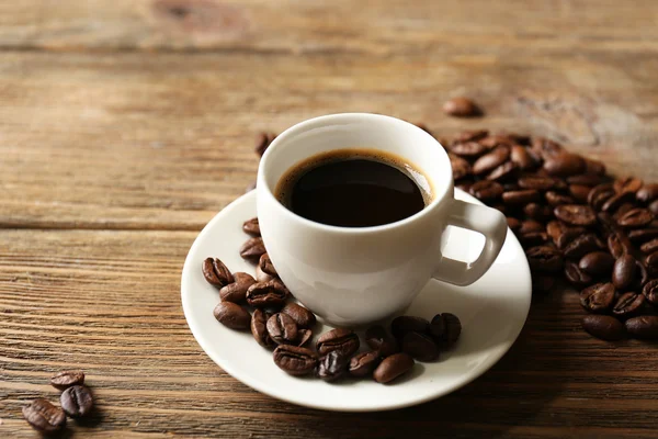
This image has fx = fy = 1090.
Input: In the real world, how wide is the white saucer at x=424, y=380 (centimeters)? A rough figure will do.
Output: Somewhere near 11 centimeters.
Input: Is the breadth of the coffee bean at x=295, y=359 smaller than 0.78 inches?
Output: yes
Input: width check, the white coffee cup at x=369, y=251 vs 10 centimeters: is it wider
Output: no
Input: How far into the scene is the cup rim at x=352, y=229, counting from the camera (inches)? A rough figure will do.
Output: The camera is 13 inches from the cup rim at x=352, y=229.
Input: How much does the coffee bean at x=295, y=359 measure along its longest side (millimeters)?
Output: Somewhere around 14 millimeters.
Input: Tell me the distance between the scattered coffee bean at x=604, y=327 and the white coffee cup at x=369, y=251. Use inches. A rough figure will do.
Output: Just about 4 inches.
